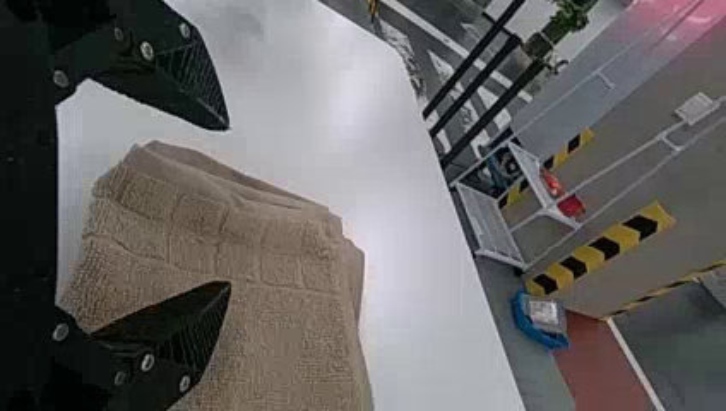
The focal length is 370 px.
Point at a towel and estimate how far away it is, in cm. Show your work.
Pixel: (192, 225)
Edge pixels: (74, 276), (362, 276)
Size in pixels = 362 - 74 = 288 px
True size: about 20.7 cm
Distance = focal length * true size / size in pixels = 370 * 20.7 / 288 = 26.6 cm
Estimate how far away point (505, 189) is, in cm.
259.8
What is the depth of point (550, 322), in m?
1.863
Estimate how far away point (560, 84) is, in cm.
240.7
